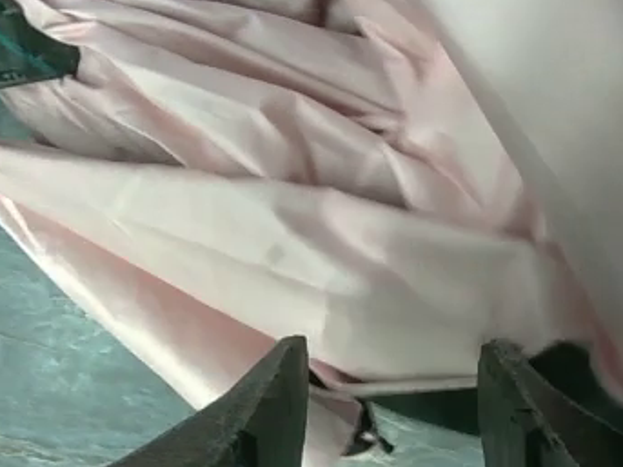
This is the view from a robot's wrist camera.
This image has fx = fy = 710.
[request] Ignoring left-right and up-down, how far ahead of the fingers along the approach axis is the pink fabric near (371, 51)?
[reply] 7.8 centimeters
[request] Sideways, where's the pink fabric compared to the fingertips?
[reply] Left 0.5 centimeters
